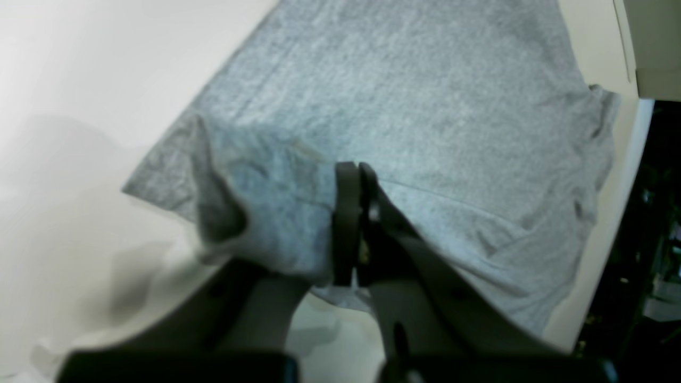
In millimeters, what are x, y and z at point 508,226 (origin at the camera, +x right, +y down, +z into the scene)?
(213, 43, 379)

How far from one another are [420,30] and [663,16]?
552mm

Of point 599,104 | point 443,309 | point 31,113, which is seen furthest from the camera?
point 599,104

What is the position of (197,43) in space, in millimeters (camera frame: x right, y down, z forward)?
(-79, -79, 152)

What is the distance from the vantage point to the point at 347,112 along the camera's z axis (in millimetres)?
210

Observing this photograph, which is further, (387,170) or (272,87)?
(387,170)

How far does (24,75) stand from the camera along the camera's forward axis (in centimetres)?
12.0

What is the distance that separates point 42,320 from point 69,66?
0.125 metres

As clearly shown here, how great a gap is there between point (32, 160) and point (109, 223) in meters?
0.041

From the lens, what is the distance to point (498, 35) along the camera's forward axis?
0.289 m

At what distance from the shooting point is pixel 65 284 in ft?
0.470

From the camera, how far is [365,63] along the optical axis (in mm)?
209

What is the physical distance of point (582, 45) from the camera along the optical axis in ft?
1.317

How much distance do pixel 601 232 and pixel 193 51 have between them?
2.607 ft

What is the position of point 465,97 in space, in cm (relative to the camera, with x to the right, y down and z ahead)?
(11.6, -9.4, 28.1)

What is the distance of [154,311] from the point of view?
0.553 ft

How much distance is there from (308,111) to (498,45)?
0.227 meters

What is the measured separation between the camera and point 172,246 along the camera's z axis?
167mm

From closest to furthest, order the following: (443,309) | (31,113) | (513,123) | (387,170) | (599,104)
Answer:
(443,309), (31,113), (387,170), (513,123), (599,104)

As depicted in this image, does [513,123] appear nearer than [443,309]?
No

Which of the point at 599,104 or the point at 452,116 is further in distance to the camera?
the point at 599,104

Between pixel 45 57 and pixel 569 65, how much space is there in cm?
52.3

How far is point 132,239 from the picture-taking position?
0.155 m
